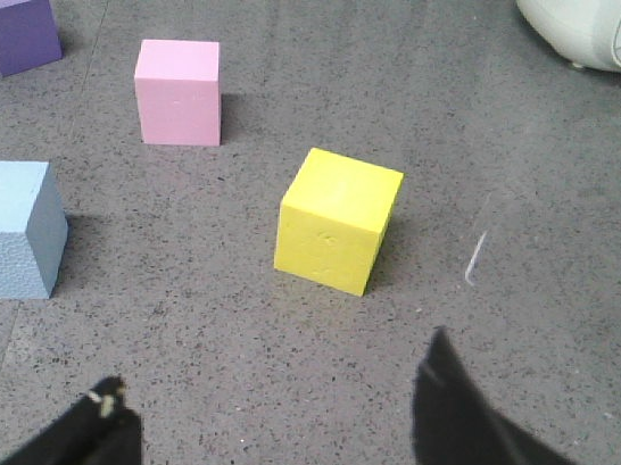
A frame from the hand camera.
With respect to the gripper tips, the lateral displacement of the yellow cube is 4 cm to the right.
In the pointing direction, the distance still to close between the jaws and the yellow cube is 22 cm.
